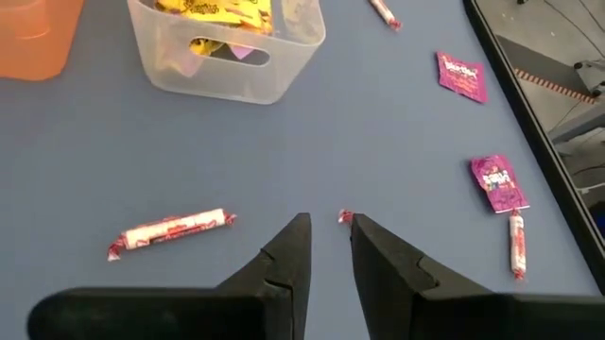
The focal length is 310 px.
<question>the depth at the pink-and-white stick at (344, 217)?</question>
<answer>Approx. 10.5 inches</answer>
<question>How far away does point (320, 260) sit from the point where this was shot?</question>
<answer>Approx. 9.6 inches</answer>
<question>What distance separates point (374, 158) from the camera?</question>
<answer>Approx. 12.4 inches</answer>
